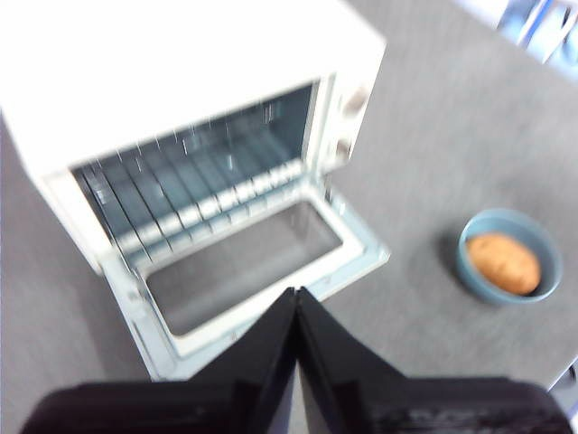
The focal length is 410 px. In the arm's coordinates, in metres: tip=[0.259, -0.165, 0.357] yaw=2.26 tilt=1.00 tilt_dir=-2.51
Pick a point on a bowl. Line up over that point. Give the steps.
Bowl: pixel (474, 272)
Going straight down, the gripper lands: below the picture
Offset right in the picture ≈ 0.239 m
Offset up in the picture ≈ 0.192 m
Picture right, in the arm's axes = (cos(yaw), sin(yaw)) = (cos(2.26), sin(2.26)) = (-0.636, 0.772)
Picture up, in the arm's axes = (-sin(yaw), cos(yaw)) = (-0.772, -0.636)
Move = offset right * picture right + offset up * picture up = 0.239 * (-0.636, 0.772) + 0.192 * (-0.772, -0.636) = (-0.300, 0.062) m
Target = tip + move = (0.259, -0.165) + (-0.300, 0.062) = (-0.041, -0.103) m
Distance to move = sqrt((-0.300)^2 + 0.062^2) = 0.306 m
Lined up before moving (within 0.02 m)? 0.306 >= 0.02, so no
